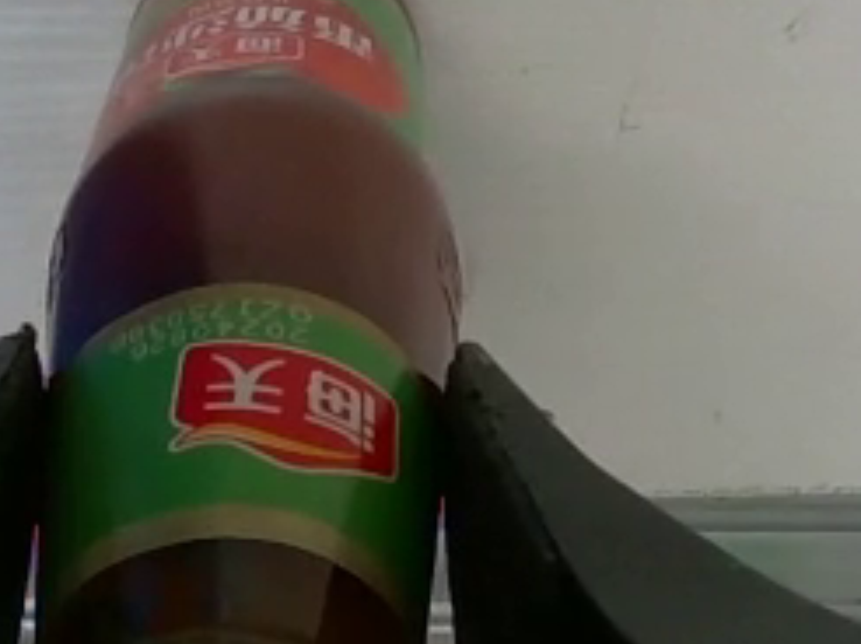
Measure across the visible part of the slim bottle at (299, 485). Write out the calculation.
True size ≈ 3.5 cm
Opposite edges: (52, 483), (437, 487)
Apparent size = √((437 - 52)² + (487 - 483)²) = 385 px
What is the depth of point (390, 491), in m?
0.120
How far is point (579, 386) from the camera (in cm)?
29.5
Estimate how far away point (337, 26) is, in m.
0.196
